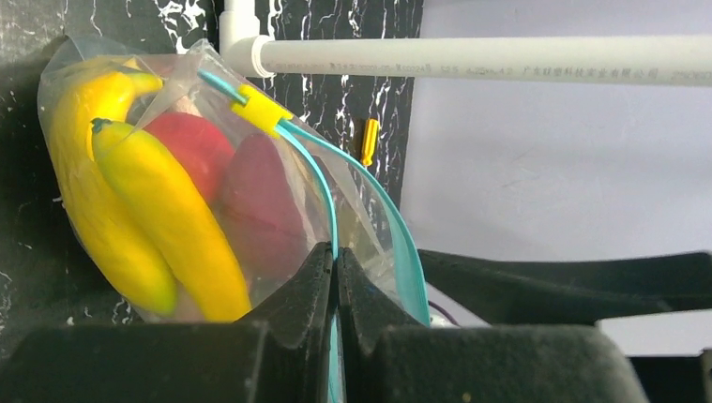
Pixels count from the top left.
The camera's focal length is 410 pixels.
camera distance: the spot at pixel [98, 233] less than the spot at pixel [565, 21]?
yes

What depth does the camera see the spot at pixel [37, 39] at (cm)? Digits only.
23.2

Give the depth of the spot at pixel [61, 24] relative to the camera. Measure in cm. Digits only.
24.1

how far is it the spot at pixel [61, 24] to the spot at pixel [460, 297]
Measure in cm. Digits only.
28.3

